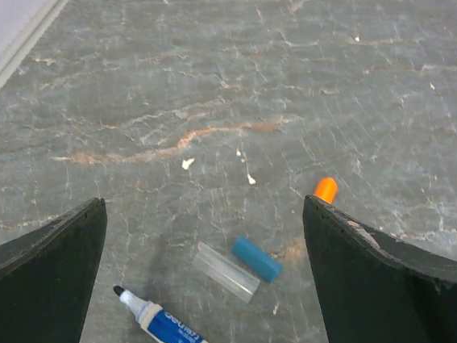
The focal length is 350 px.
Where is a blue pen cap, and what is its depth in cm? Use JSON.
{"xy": [257, 259], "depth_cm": 20.2}
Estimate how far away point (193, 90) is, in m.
0.294
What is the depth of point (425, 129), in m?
0.261
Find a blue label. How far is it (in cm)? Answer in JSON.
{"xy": [164, 327], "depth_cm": 17.9}
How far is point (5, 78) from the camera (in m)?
0.312
